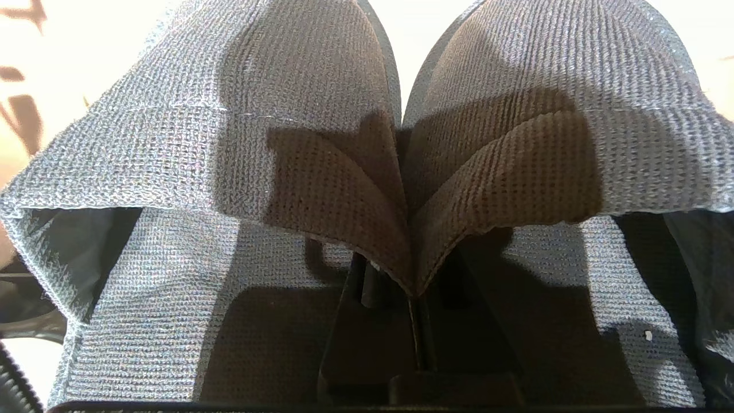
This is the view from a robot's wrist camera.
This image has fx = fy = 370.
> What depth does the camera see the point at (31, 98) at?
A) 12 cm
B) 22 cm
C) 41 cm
C
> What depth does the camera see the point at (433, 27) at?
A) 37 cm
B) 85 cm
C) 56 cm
A
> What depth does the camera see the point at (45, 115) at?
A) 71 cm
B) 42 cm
B
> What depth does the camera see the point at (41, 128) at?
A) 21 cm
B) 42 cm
B
